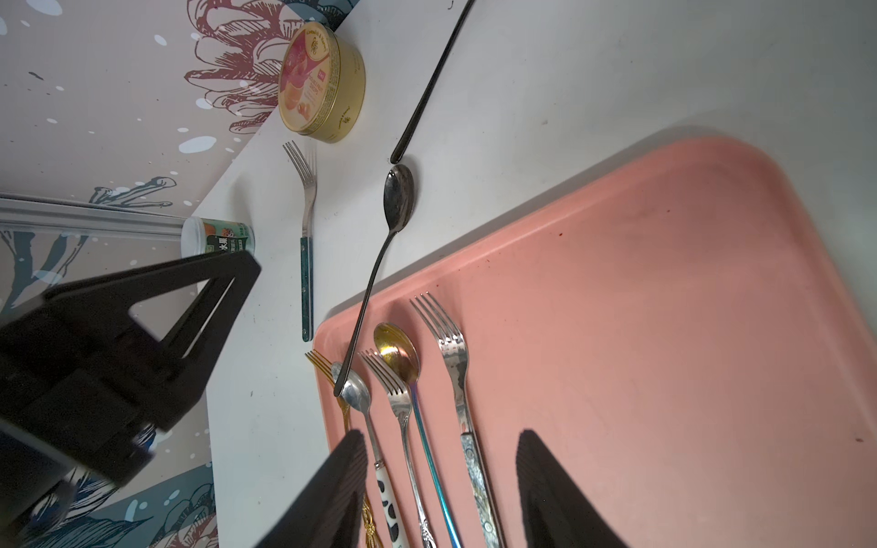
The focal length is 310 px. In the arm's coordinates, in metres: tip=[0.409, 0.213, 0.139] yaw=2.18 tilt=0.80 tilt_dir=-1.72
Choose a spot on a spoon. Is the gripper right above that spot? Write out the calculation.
Spoon: pixel (400, 179)
Spot straight below the gripper: (559, 365)
Offset right in the picture ≈ -0.128 m
Offset up in the picture ≈ 0.133 m
Picture right, in the arm's axes = (cos(yaw), sin(yaw)) = (cos(2.18), sin(2.18)) = (-0.572, 0.820)
Picture up, in the arm's axes = (-sin(yaw), cos(yaw)) = (-0.820, -0.572)
Move = offset right * picture right + offset up * picture up = -0.128 * (-0.572, 0.820) + 0.133 * (-0.820, -0.572) = (-0.036, -0.181) m
New position = tip + move = (0.409, 0.213) + (-0.036, -0.181) = (0.373, 0.032) m
Length of the move = sqrt((-0.036)^2 + (-0.181)^2) = 0.185 m
Lined up (within 0.02 m)? 0.185 >= 0.02, so no
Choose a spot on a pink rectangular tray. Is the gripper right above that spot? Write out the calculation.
Pink rectangular tray: pixel (656, 314)
Spot straight below the gripper: (559, 365)
Offset right in the picture ≈ 0.051 m
Offset up in the picture ≈ 0.034 m
Picture right, in the arm's axes = (cos(yaw), sin(yaw)) = (cos(2.18), sin(2.18)) = (-0.572, 0.820)
Picture up, in the arm's axes = (-sin(yaw), cos(yaw)) = (-0.820, -0.572)
Move = offset right * picture right + offset up * picture up = 0.051 * (-0.572, 0.820) + 0.034 * (-0.820, -0.572) = (-0.057, 0.022) m
New position = tip + move = (0.409, 0.213) + (-0.057, 0.022) = (0.352, 0.235) m
Length of the move = sqrt((-0.057)^2 + 0.022^2) = 0.061 m
Lined up (within 0.02 m)? 0.061 >= 0.02, so no
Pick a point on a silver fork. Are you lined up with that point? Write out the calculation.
Silver fork: pixel (446, 332)
Spot straight below the gripper: (559, 365)
Offset right in the picture ≈ -0.088 m
Offset up in the picture ≈ 0.012 m
Picture right, in the arm's axes = (cos(yaw), sin(yaw)) = (cos(2.18), sin(2.18)) = (-0.572, 0.820)
Picture up, in the arm's axes = (-sin(yaw), cos(yaw)) = (-0.820, -0.572)
Move = offset right * picture right + offset up * picture up = -0.088 * (-0.572, 0.820) + 0.012 * (-0.820, -0.572) = (0.040, -0.079) m
New position = tip + move = (0.409, 0.213) + (0.040, -0.079) = (0.449, 0.134) m
Length of the move = sqrt(0.040^2 + (-0.079)^2) = 0.089 m
Lined up (within 0.02 m)? 0.089 >= 0.02, so no
